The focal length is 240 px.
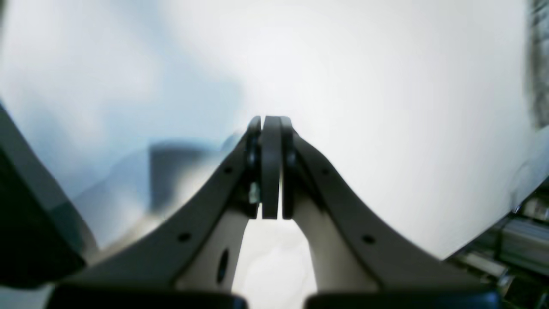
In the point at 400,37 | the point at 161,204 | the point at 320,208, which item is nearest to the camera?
the point at 320,208

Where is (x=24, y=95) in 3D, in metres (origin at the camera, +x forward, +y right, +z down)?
(0.099, -0.108, -0.025)

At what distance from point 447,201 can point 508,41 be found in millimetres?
231

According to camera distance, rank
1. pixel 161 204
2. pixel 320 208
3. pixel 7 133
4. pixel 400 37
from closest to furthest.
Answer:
pixel 320 208 → pixel 7 133 → pixel 161 204 → pixel 400 37

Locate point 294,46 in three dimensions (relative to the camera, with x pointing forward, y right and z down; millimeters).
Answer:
(155, 13, -71)

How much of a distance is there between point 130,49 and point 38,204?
3.31 inches

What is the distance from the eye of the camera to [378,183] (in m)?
0.229

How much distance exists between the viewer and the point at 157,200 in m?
0.134

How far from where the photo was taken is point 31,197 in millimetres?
106

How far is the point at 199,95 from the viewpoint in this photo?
0.437 ft

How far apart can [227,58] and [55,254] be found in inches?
5.30

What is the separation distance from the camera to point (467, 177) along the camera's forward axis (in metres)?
0.322

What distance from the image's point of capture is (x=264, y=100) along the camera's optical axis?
6.03 inches

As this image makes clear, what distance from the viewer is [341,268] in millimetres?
61

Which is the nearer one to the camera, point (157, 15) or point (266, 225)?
point (157, 15)

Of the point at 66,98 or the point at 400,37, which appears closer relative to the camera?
the point at 66,98

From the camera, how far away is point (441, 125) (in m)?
0.264

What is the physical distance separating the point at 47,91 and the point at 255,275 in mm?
166

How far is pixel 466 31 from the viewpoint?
0.833 feet

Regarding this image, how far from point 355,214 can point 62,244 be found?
0.140m

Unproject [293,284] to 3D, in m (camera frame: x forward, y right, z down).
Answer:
(0.199, 0.016, 0.110)

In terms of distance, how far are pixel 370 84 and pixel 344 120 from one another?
39 mm
